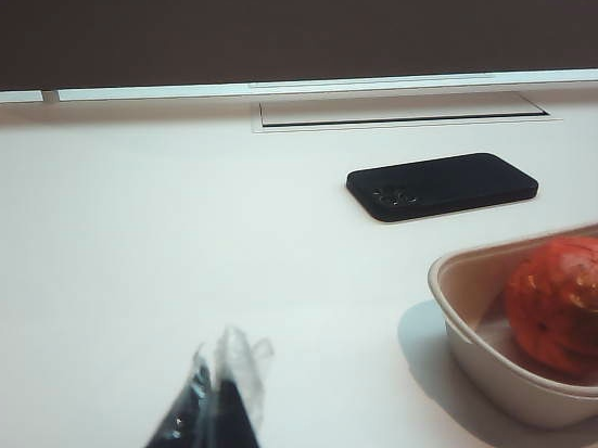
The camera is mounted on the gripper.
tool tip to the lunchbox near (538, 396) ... 19.6 centimeters
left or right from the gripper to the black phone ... right
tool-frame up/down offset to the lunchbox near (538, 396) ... down 11.2 centimeters
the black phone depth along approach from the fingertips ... 33.3 centimeters
